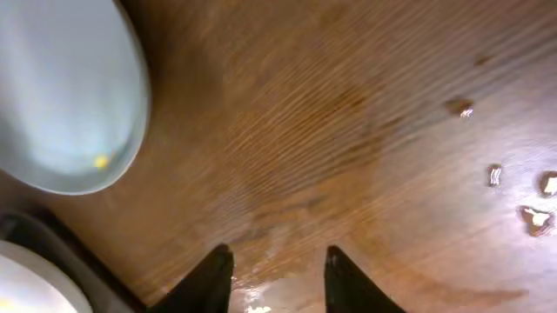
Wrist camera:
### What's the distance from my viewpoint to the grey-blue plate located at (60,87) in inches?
9 inches

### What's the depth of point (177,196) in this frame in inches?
9 inches

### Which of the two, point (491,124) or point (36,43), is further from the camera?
point (36,43)

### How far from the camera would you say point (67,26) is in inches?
8 inches

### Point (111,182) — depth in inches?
9 inches

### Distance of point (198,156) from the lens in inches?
8 inches

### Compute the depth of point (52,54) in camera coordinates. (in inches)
8 inches

